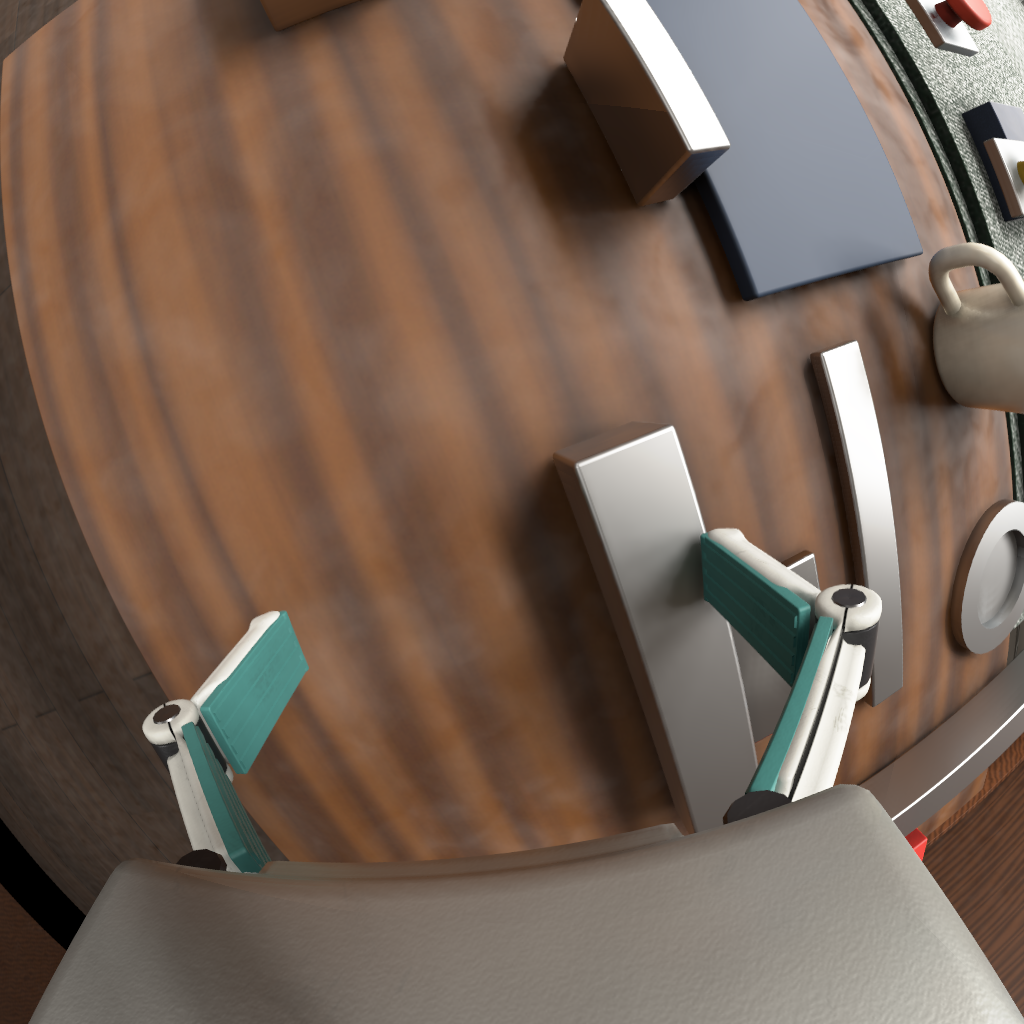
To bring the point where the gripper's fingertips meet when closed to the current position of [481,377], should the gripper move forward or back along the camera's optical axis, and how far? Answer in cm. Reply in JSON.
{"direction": "forward", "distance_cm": 2.1}

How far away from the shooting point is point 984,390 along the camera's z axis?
18.0 cm

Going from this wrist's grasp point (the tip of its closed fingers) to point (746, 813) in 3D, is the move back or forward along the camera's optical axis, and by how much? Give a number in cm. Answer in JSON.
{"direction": "back", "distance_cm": 12.1}

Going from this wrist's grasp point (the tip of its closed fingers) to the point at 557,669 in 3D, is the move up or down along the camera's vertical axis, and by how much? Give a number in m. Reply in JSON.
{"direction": "down", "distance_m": 0.036}

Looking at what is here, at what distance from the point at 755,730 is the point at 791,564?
3.44 inches

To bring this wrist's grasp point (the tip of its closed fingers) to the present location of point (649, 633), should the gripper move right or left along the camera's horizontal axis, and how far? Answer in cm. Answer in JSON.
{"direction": "right", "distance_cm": 5.2}

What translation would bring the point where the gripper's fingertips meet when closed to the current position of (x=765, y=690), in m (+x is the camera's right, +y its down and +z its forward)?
(0.128, 0.055, 0.053)

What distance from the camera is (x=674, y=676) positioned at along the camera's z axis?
0.176 m

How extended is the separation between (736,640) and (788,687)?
0.048 metres

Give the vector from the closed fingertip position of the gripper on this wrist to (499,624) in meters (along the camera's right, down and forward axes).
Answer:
(0.000, 0.015, 0.040)

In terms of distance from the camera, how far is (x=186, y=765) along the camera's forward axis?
91 millimetres

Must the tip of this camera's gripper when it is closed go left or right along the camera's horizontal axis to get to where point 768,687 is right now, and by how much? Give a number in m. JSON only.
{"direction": "right", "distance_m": 0.129}

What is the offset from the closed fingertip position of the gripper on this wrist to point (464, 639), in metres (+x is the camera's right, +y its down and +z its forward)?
(-0.014, 0.021, 0.040)

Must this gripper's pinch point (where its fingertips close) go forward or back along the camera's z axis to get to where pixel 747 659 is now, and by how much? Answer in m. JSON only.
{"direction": "forward", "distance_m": 0.048}

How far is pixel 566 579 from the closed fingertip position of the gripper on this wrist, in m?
0.048

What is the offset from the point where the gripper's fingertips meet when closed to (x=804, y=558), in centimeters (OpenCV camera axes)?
(13.8, -1.0, 4.2)

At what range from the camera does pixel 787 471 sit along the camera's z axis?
0.210 metres

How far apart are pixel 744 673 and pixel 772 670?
16 mm

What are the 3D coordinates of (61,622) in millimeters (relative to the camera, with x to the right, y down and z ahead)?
(-1089, 267, 914)

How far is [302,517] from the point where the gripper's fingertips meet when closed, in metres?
0.086
